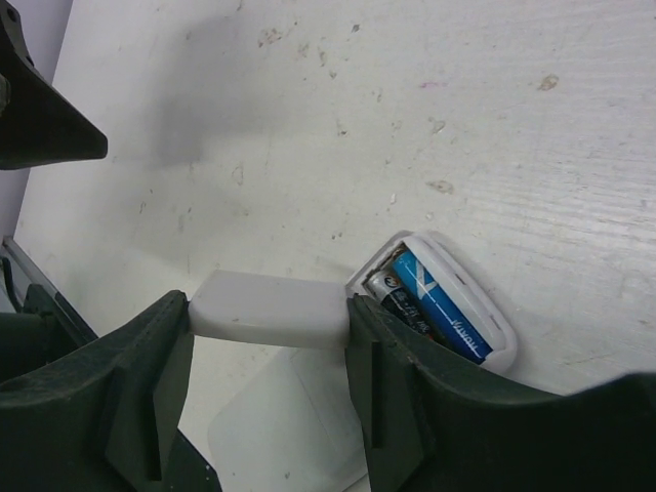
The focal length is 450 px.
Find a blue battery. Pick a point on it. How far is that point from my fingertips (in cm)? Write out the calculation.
Where the fingertips would meet: pixel (269, 300), depth: about 14.9 cm
Blue battery: pixel (464, 338), depth: about 12.9 cm
Ahead = object depth - fingertip depth = 12.9 - 14.9 = -2.0 cm
Right of the fingertips: about 5.7 cm
Down from the fingertips: about 0.9 cm
Total distance = sqrt(ahead^2 + right^2 + down^2) = sqrt((-2.0)^2 + 5.7^2 + 0.9^2) = 6.1 cm
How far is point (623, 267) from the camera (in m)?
0.12
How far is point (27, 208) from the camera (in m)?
0.59
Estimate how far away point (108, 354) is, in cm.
8.9
